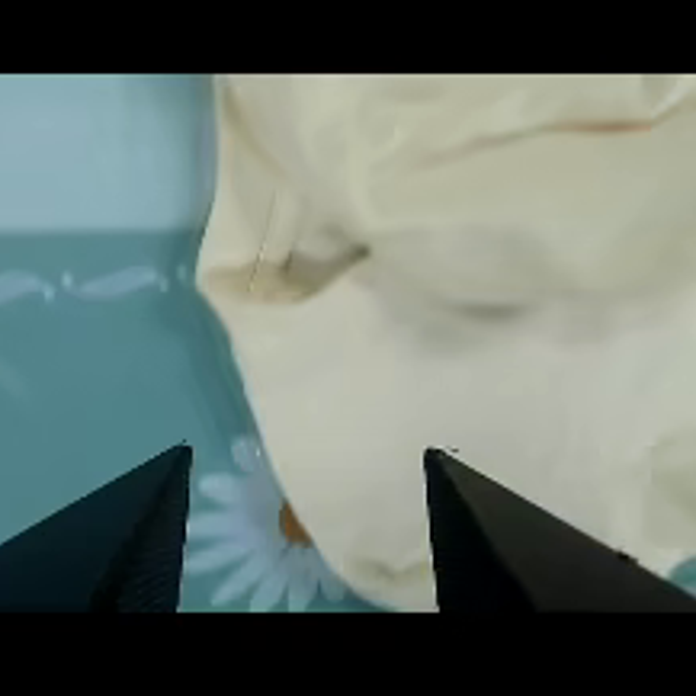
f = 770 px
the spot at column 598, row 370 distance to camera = 14.5 inches
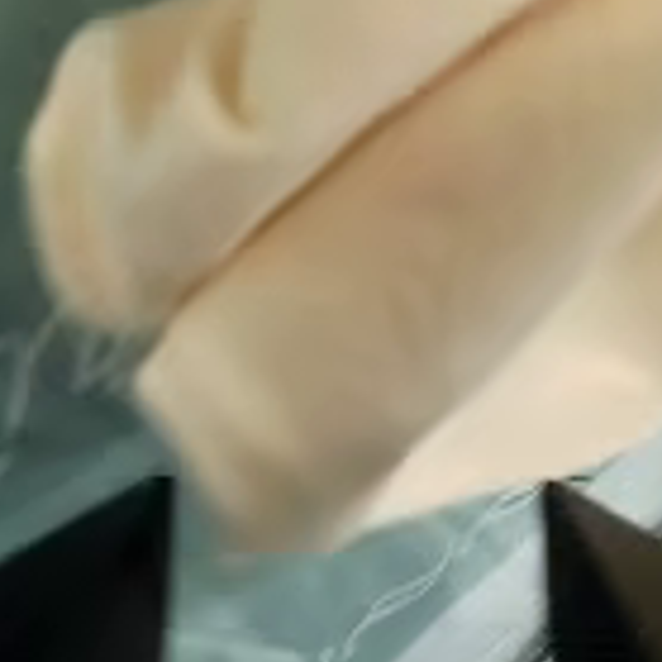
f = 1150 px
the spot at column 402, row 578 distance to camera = 9.9 inches
